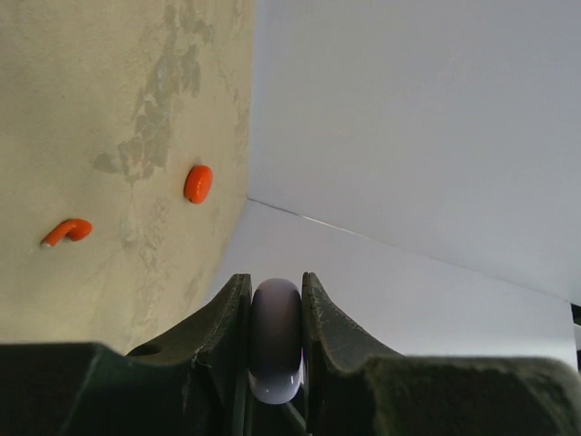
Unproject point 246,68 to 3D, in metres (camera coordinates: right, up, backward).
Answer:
(-0.066, 0.222, -0.527)

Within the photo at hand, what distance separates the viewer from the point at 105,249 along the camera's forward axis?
28.9 centimetres

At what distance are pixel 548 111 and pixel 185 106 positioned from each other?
0.510 meters

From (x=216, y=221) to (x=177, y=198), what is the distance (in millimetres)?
235

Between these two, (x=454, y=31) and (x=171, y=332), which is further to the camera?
(x=454, y=31)

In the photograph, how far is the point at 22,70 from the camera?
0.164 m

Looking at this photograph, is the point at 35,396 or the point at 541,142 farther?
the point at 541,142

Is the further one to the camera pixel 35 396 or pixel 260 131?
pixel 260 131

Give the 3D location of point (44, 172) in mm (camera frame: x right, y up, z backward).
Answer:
(-136, 25, -197)

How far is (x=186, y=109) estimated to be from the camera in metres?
0.360

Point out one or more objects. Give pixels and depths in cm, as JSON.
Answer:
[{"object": "lavender case", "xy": [275, 337], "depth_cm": 11.2}]

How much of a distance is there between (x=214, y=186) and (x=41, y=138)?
373mm

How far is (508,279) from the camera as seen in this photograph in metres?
0.951

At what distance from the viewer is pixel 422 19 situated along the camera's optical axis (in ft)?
1.496

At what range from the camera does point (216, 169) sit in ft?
1.775

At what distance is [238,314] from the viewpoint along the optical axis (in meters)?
0.099

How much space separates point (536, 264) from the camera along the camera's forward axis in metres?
0.856

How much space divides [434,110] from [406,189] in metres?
0.216
